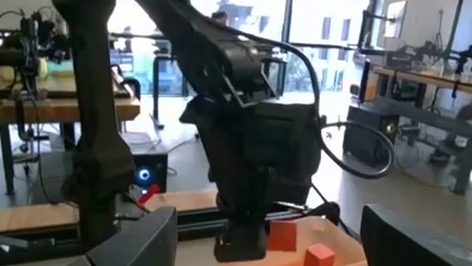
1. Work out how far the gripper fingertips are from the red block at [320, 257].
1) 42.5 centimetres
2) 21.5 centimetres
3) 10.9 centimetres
1) 42.5 centimetres
